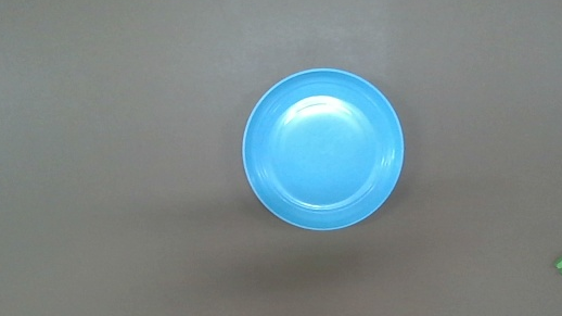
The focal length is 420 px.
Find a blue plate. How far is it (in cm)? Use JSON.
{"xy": [323, 133], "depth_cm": 52.8}
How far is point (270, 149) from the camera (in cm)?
52.9
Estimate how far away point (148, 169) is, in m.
0.542
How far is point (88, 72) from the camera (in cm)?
51.3
